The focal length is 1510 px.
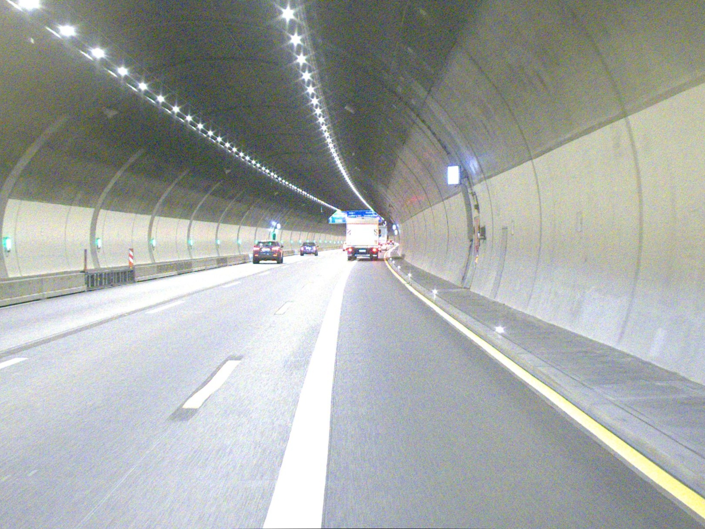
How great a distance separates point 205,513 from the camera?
335 inches

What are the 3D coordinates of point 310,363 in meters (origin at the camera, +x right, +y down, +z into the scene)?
(-0.52, 1.21, 18.64)

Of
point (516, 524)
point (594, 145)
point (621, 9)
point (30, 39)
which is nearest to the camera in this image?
point (516, 524)

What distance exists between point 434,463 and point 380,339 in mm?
13086

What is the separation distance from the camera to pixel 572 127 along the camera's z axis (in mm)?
24482

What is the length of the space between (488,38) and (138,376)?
12.7 meters

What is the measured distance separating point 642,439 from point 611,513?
2.91 meters

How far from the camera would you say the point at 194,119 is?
72198 millimetres

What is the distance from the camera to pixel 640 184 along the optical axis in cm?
2004

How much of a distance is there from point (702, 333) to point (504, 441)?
15.8 ft

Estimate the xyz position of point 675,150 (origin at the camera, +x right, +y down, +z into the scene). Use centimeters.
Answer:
(376, -131, 1759)

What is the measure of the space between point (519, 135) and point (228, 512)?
940 inches

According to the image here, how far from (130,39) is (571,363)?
32253mm

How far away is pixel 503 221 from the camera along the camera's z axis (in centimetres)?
3997

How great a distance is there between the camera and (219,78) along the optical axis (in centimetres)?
6228

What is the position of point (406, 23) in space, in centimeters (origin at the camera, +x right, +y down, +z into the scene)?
(119, -529, 3341)

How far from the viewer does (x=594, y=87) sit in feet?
69.6

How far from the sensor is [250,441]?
11.5 meters

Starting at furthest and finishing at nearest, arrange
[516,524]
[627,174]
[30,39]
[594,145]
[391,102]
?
[391,102] → [30,39] → [594,145] → [627,174] → [516,524]

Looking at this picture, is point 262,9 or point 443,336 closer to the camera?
point 443,336

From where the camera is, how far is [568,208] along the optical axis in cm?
2704

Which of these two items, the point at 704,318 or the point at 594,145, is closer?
the point at 704,318

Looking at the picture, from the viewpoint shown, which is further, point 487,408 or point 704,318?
point 704,318
